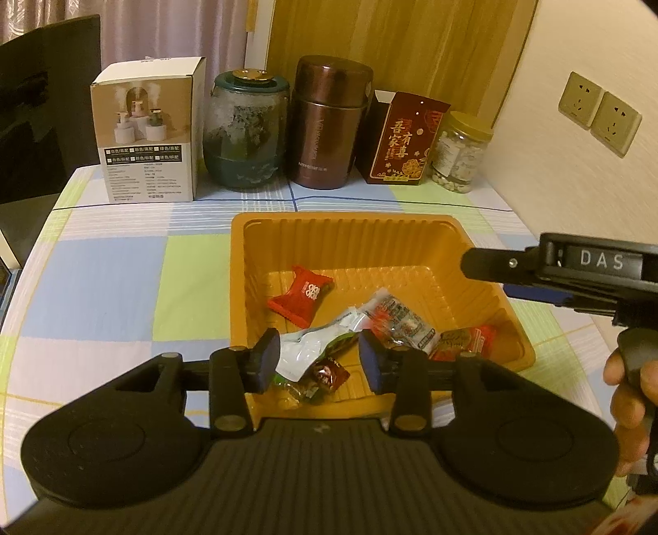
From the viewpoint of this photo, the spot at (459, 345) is 10.6 in away.
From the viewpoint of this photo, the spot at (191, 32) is 34.3 in away.
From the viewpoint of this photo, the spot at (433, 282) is 14.7 in away.
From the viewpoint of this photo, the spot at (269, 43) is 14.7 in away.
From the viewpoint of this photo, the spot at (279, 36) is 14.5 in away.
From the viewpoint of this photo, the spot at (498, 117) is 21.9 in away.
